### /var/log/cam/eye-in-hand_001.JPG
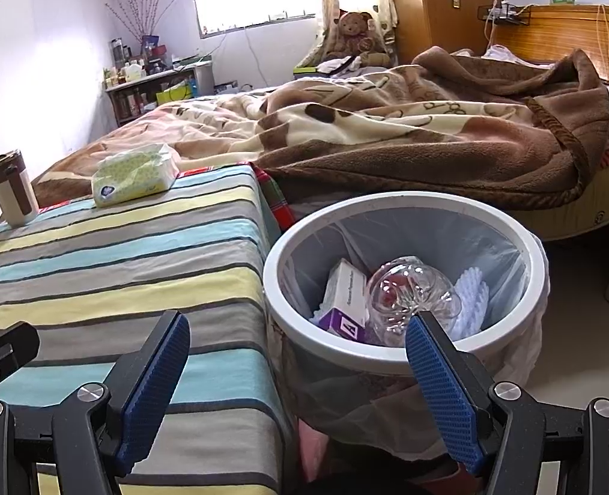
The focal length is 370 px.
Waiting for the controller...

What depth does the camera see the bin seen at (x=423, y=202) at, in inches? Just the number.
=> 15.3
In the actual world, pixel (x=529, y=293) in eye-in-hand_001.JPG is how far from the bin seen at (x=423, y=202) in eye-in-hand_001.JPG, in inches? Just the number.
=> 7.2
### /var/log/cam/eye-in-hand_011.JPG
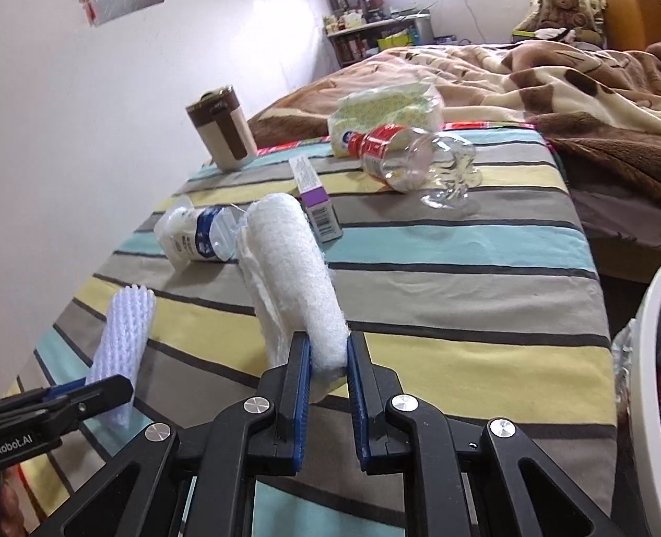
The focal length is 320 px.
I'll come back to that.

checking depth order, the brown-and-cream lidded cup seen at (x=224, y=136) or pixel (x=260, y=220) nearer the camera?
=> pixel (x=260, y=220)
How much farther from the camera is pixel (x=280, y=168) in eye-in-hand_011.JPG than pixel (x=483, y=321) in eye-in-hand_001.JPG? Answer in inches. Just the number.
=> 4.5
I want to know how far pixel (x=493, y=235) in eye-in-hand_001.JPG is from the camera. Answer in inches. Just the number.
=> 13.0
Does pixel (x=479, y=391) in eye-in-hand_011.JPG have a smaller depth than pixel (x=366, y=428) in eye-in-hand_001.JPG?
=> Yes.
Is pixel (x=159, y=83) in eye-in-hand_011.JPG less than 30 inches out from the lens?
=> No.
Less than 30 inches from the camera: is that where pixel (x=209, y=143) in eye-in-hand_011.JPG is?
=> Yes.
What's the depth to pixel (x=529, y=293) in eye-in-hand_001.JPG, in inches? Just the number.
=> 9.0
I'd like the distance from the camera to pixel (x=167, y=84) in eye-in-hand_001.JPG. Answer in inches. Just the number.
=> 94.3
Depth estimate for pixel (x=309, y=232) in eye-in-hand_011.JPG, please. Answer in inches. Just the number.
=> 6.0
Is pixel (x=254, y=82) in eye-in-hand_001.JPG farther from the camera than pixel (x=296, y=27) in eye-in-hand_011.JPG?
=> Yes.
